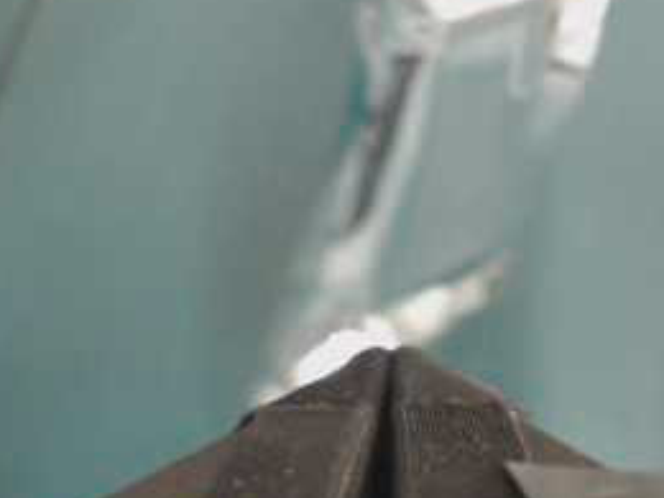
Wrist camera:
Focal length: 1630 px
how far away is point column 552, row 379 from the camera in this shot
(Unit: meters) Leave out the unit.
0.455

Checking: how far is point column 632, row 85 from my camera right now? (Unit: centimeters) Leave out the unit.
55.6

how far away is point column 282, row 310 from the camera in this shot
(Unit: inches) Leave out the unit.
18.2

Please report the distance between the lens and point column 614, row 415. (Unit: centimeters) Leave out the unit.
44.8

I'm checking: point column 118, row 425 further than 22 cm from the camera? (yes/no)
Yes.

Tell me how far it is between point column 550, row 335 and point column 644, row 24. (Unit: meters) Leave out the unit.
0.164

